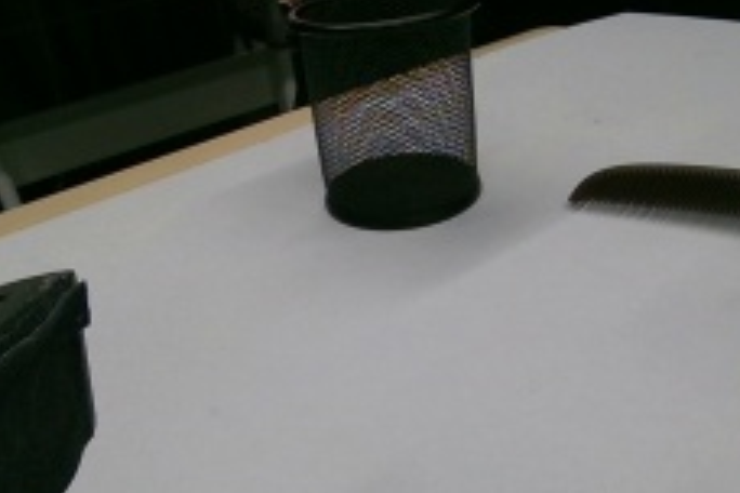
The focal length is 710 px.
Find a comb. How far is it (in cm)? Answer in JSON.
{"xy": [709, 199], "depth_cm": 32.0}
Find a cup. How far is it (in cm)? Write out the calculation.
Position in the image: (391, 105)
Opposite edges: (317, 117), (472, 95)
Span in the image = √((472 - 317)² + (117 - 95)²) = 157 px
True span ≈ 7.3 cm
Distance from the camera = focal length × true span / span in the image = 710 × 7.3 / 157 = 33.0 cm
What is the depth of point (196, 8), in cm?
195.4
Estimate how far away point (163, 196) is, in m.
0.423
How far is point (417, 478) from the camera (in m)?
0.215
